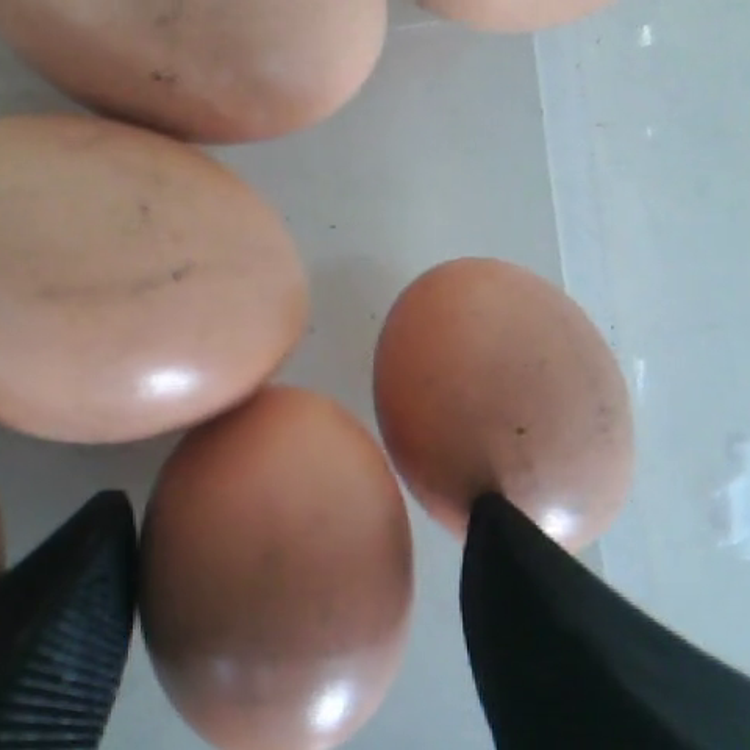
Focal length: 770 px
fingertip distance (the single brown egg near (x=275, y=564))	1.6 cm
